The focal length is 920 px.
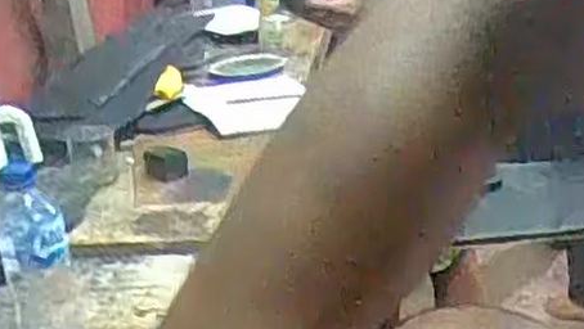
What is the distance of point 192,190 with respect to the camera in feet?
4.755

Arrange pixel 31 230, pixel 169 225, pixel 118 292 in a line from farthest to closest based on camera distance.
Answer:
pixel 169 225
pixel 118 292
pixel 31 230

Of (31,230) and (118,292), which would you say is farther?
(118,292)

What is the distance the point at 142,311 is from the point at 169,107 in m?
0.865

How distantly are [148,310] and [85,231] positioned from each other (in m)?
0.233

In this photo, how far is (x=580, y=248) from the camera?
1.168m

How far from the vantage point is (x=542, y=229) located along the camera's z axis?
1.102 meters

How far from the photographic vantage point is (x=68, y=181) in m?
1.504

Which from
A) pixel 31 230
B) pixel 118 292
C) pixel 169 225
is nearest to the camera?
pixel 31 230

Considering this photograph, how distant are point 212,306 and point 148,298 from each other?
0.833 meters

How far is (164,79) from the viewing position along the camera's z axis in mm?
1840

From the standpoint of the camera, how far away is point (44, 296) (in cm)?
114.1

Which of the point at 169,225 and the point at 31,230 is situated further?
the point at 169,225

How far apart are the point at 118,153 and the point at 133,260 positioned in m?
0.350

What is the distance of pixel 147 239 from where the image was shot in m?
1.217

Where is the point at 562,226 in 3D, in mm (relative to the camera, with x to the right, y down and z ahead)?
(327, 75, 1102)

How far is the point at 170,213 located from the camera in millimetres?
1278

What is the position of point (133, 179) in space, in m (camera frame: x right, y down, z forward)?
(-0.251, 0.024, 1.459)

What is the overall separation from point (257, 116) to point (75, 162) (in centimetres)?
44.7

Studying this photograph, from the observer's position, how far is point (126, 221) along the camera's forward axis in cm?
125.7

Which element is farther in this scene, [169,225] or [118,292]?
[169,225]

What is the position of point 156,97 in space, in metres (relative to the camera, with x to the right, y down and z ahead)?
(-0.276, -0.137, 1.881)

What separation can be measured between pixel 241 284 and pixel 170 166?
124.1 cm
